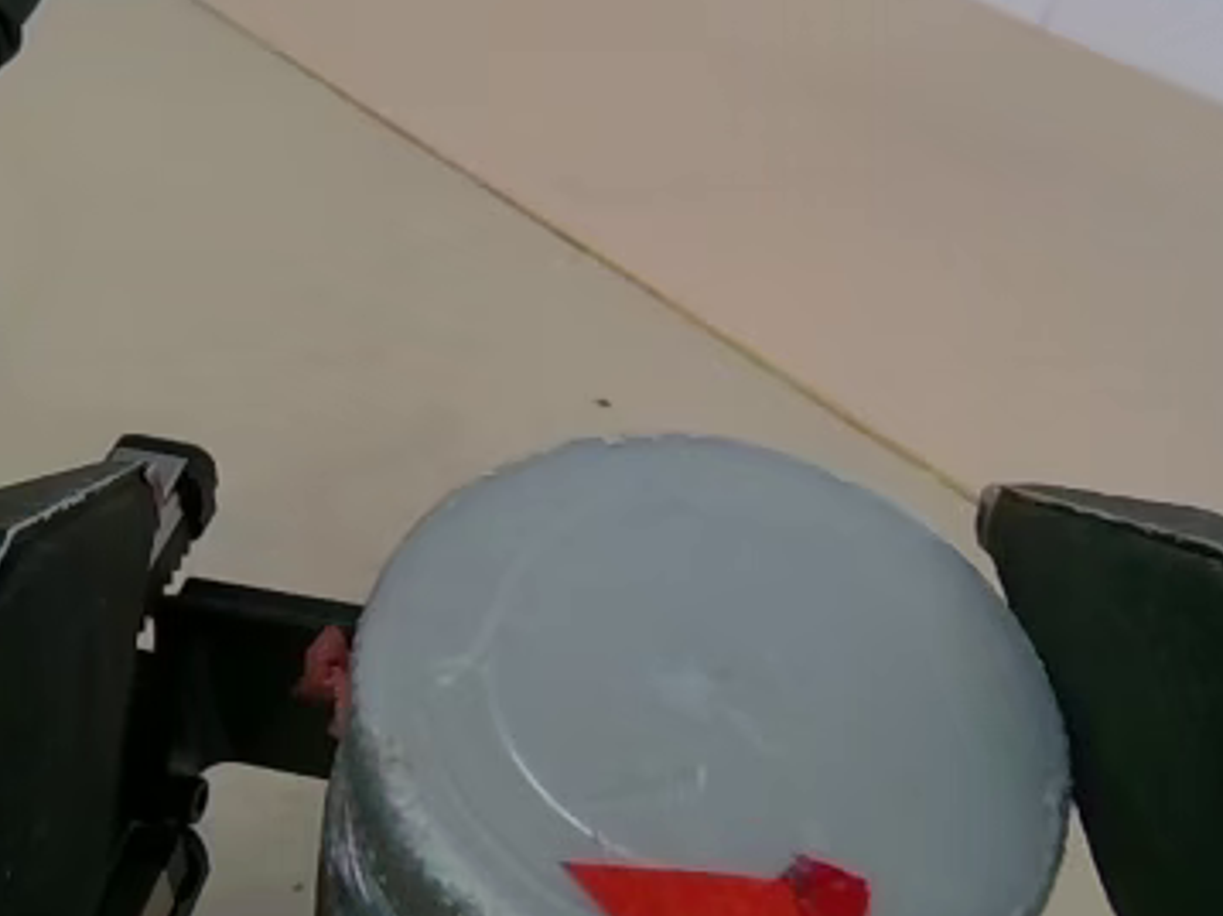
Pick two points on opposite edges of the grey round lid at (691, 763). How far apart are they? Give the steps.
Physical size ≈ 4.3 cm
Edges: (349, 719), (1063, 811)
Size in the image = √((1063 - 349)² + (811 - 719)²) = 720 px
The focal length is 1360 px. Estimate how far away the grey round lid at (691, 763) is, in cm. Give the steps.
Depth = focal length × physical size / size in the image = 1360 × 4.3 / 720 = 8.1 cm
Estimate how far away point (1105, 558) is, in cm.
8.5
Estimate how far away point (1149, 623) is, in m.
0.08
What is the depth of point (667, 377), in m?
0.39
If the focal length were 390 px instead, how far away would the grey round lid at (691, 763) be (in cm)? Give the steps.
Depth = focal length × physical size / size in the image = 390 × 4.3 / 720 = 2.3 cm
